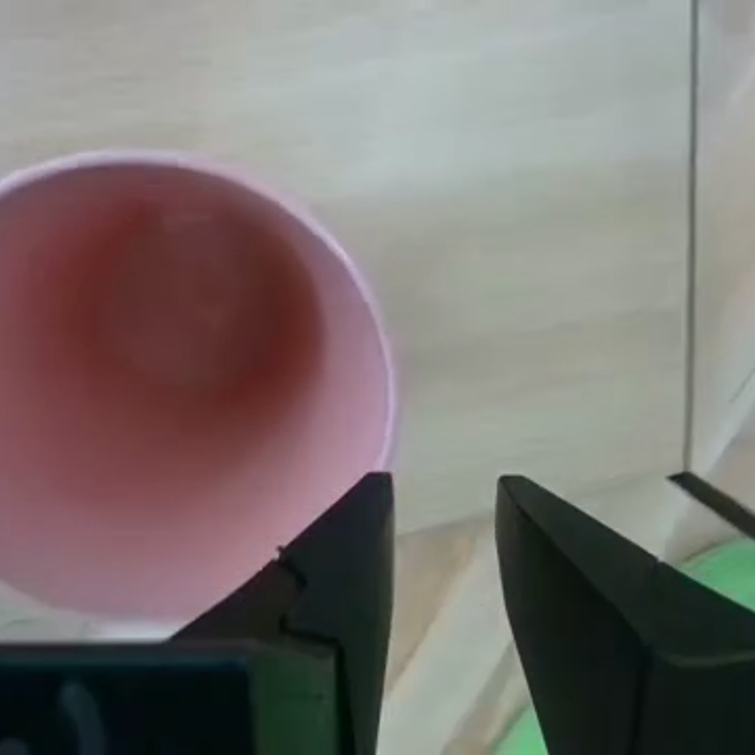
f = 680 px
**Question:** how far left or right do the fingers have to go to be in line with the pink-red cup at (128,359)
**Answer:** left 90 mm

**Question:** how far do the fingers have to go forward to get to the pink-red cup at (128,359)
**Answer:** about 102 mm

